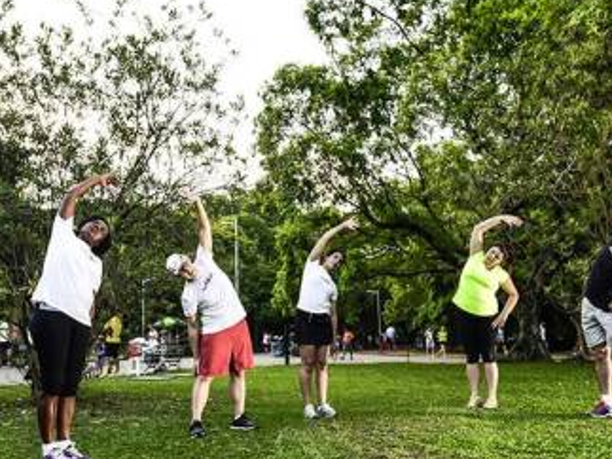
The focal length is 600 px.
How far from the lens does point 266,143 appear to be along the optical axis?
21.3 meters

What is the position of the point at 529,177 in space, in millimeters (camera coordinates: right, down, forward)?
(5445, -1248, 15100)

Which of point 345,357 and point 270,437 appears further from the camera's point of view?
point 345,357

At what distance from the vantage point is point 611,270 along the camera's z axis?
709 centimetres

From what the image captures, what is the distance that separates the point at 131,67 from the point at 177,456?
6.50m

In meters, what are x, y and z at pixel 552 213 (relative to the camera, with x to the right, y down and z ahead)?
(6.84, -0.42, 17.17)

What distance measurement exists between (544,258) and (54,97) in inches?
636

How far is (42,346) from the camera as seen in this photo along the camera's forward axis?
474 centimetres

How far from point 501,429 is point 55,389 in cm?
434

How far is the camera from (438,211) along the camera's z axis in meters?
21.1

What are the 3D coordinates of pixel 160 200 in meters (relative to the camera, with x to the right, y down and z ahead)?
(-2.31, -0.45, 9.49)

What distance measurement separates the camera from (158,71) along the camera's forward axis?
31.9ft

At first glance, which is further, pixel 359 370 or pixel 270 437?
pixel 359 370

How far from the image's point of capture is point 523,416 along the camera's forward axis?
7243 millimetres

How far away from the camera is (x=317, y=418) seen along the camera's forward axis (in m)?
7.37

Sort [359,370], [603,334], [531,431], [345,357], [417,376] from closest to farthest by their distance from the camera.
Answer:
1. [531,431]
2. [603,334]
3. [417,376]
4. [359,370]
5. [345,357]

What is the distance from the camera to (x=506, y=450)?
16.7 ft

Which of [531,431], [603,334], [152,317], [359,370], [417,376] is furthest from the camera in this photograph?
[359,370]

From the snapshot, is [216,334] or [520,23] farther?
[520,23]

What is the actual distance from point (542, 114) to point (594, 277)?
8.14 meters

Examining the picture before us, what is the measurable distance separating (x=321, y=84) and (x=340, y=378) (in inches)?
431

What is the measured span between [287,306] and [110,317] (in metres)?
21.3

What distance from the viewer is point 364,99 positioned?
70.9 ft
